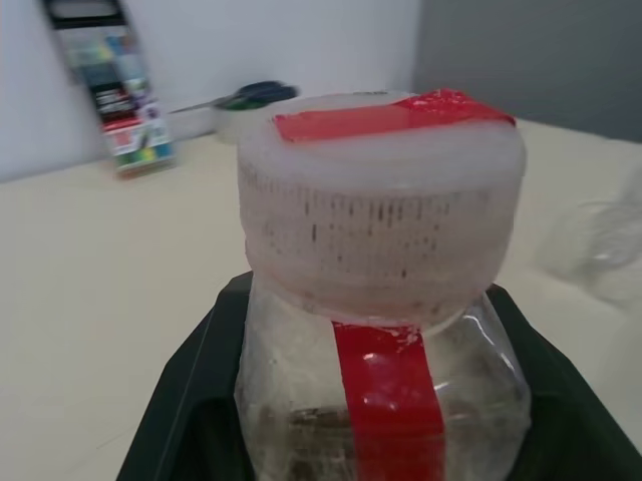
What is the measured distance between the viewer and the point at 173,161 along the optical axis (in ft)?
1.600

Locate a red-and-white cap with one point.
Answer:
(381, 190)

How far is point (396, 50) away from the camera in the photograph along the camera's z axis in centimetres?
80.2

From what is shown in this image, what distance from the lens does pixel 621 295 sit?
27.1 centimetres

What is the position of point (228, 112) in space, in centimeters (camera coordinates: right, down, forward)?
(-12.6, -17.3, 52.6)

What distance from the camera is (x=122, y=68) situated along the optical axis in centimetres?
43.8

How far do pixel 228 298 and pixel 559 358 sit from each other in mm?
60

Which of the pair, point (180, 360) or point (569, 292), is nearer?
point (180, 360)

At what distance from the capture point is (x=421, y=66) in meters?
0.829

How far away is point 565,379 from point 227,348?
5.6 cm

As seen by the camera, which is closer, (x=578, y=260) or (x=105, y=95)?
(x=578, y=260)

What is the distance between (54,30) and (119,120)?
10.9cm

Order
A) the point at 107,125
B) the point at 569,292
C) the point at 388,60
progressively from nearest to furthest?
the point at 569,292, the point at 107,125, the point at 388,60

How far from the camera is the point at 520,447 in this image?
65 millimetres

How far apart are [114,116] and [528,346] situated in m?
0.468

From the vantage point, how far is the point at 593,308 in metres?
0.262

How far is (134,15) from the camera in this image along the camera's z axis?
1.552ft

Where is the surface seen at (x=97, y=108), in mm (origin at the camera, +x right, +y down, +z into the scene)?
(-239, -142, 417)
